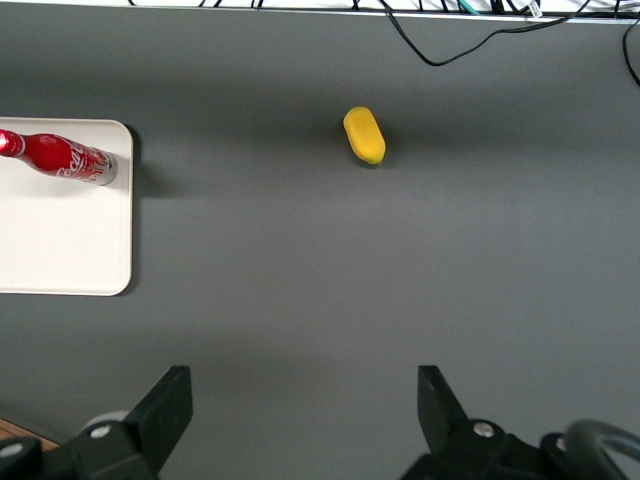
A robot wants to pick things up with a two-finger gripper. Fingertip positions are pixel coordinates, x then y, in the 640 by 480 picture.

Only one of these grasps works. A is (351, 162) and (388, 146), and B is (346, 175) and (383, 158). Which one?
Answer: A

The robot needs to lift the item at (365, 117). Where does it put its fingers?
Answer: [[343, 147], [382, 131]]

